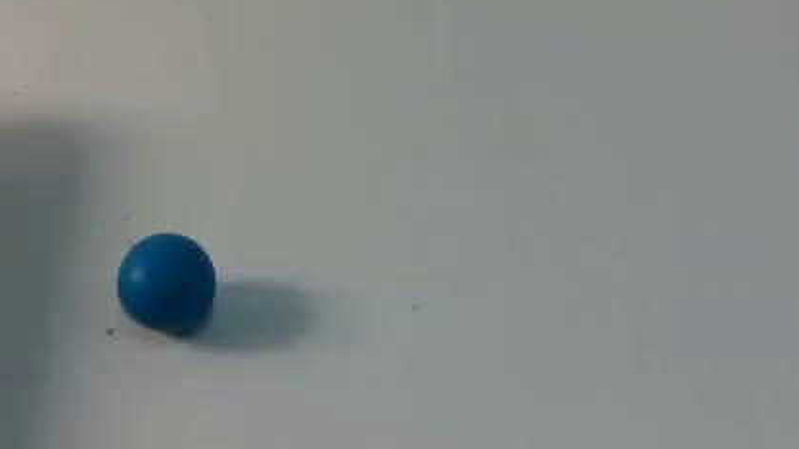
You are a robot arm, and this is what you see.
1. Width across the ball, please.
Approx. 39 millimetres
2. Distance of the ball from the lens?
Approx. 461 millimetres
